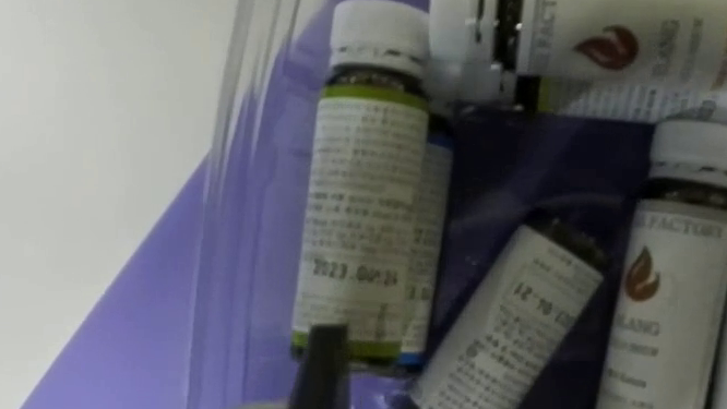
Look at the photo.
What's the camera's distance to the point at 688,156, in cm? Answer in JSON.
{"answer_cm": 17.9}
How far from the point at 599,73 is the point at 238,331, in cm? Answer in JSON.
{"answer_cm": 11.5}
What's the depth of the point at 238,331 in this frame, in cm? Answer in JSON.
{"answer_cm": 21.8}
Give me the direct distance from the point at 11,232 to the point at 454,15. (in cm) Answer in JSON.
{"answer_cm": 14.1}
